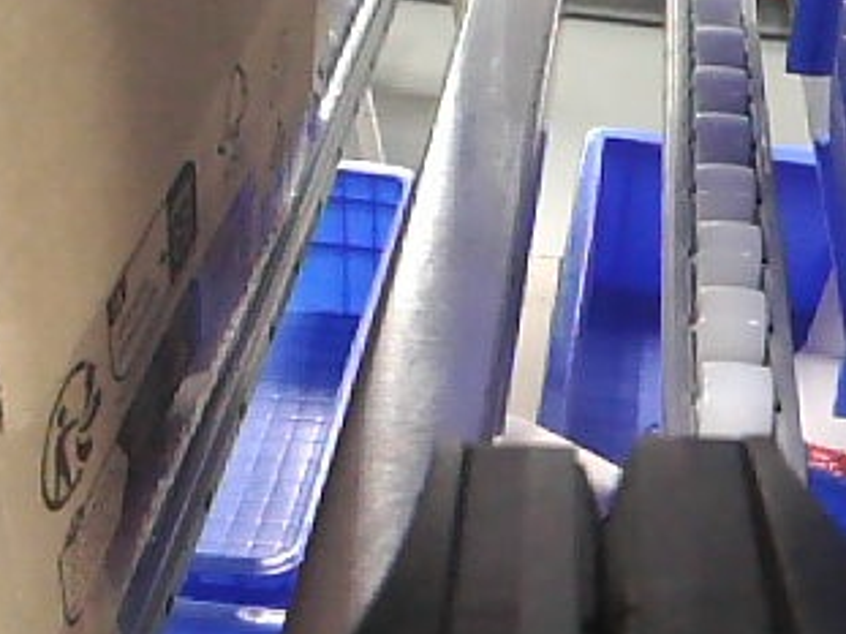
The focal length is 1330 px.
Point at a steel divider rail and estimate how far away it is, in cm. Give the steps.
Pixel: (504, 126)
Edges: (408, 208), (529, 242)
Apparent span = sqrt((529 - 408)^2 + (242 - 208)^2) = 126 px
True span: about 4.1 cm
Depth = focal length * true span / apparent span = 1330 * 4.1 / 126 = 43.3 cm
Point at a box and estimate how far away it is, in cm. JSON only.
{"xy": [20, 99], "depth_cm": 19.6}
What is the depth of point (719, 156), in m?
0.514
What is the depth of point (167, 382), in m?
0.315
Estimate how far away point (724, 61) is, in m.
0.576
